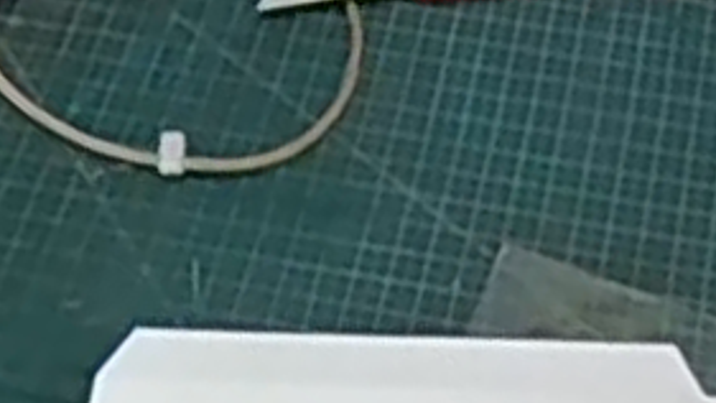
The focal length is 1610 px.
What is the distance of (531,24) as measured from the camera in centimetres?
51.4

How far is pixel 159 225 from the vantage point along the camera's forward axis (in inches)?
18.98

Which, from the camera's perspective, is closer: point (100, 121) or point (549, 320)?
point (549, 320)

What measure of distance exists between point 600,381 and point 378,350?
59mm

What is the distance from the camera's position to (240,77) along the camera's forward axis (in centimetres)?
50.9

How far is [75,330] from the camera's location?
46.5cm

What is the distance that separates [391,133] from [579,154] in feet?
0.19

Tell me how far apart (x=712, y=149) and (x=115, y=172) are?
18.1 centimetres

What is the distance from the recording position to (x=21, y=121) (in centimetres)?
50.6

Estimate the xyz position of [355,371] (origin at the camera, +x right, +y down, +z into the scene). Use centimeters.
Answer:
(0.0, 4.4, 42.7)

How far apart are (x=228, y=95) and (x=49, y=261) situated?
2.95 inches

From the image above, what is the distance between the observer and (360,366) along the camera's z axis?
42.8 cm

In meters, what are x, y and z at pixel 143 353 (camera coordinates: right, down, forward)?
(-0.056, 0.040, 0.436)

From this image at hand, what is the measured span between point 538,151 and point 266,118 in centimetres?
8.5

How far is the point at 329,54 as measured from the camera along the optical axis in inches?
20.16

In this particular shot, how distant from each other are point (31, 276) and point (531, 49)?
168mm

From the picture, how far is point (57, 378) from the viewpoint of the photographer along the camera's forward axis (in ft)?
1.50

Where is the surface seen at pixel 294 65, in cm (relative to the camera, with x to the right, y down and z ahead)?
(-2.0, -4.3, 51.1)

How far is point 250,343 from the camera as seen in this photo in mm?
433
